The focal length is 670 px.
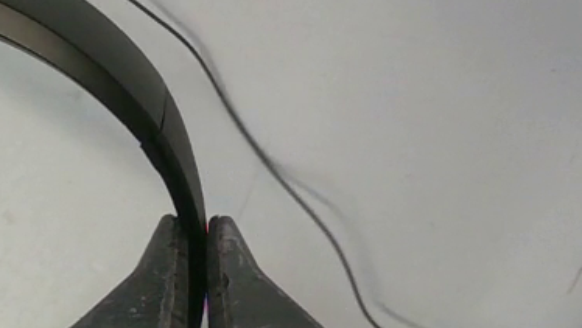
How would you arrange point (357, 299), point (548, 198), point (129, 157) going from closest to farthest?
point (129, 157) < point (357, 299) < point (548, 198)

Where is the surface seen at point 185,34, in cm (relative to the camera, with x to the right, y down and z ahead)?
(-6.1, -7.4, 37.7)

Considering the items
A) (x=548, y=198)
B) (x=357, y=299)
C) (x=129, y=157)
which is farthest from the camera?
(x=548, y=198)

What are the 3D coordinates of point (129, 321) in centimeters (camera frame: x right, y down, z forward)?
(-2.1, 2.0, 8.5)

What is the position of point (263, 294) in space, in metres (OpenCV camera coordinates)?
(-0.004, 0.019, 0.098)

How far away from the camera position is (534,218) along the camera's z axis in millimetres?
426

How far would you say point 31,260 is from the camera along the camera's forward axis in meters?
0.36

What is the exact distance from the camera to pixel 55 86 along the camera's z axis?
1.178 ft

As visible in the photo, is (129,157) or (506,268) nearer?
(129,157)

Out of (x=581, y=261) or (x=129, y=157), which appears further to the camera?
(x=581, y=261)

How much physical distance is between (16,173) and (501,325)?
297 millimetres

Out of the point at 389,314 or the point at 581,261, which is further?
the point at 581,261

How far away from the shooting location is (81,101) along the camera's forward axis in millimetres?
363

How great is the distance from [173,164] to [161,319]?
4.0 centimetres

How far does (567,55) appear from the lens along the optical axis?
1.416 ft

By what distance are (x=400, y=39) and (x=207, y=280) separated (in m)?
0.33

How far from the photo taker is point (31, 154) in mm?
356

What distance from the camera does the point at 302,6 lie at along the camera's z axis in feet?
1.29

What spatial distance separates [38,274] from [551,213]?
1.001 feet

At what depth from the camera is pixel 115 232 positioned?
0.37m

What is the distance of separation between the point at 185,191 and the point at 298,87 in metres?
0.27

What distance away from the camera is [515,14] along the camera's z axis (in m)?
0.42

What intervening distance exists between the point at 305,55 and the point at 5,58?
17.0cm
